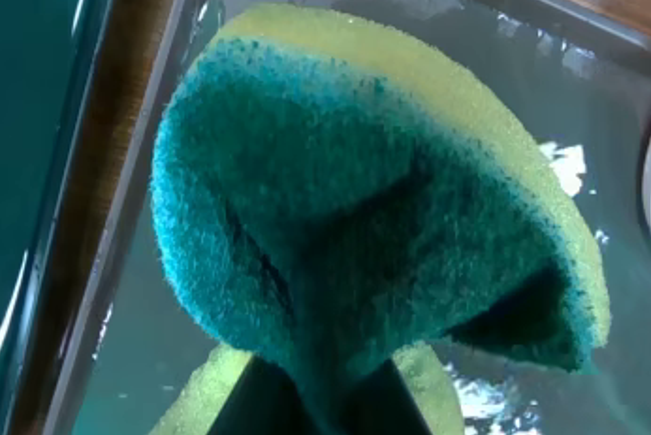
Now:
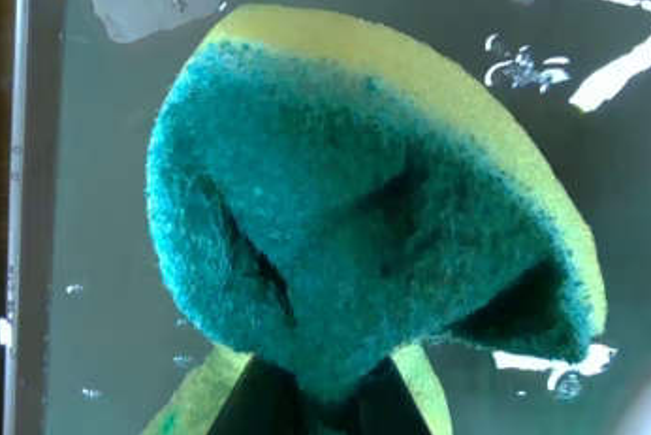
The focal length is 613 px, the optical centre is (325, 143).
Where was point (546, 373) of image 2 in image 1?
[535, 407]
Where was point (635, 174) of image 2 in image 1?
[636, 233]
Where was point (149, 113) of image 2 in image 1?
hidden
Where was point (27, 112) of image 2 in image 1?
[155, 82]
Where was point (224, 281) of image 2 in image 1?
moved
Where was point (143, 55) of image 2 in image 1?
hidden
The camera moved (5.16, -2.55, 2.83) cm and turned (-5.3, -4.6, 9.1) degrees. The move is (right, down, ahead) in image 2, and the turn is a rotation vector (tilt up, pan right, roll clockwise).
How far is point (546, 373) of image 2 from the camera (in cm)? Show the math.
In image 1: (535, 407)
Lens distortion: small
Corrected for the turn = (535, 407) rotated by (5.3, 4.6, -9.1) degrees = (619, 310)
Shift in x = 619 - 546 = 73 px
Pixels from centre = 619 - 325 = 294 px
Depth = (focal length * move right - pixels from centre * move ahead) / shift = (613 * 5.16 - 294 * 2.83) / 73 = (3163.08 - 832.02) / 73 = 2331.06 / 73 = 31.9 cm
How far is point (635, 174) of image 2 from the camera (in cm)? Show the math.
In image 1: (636, 233)
Lens distortion: small
Corrected for the turn = (636, 233) rotated by (5.3, 4.6, -9.1) degrees = (705, 123)
Shift in x = 705 - 635 = 70 px
Pixels from centre = 705 - 325 = 380 px
Depth = (focal length * move right - pixels from centre * move ahead) / shift = (613 * 5.16 - 380 * 2.83) / 70 = (3163.08 - 1075.4) / 70 = 2087.68 / 70 = 29.8 cm
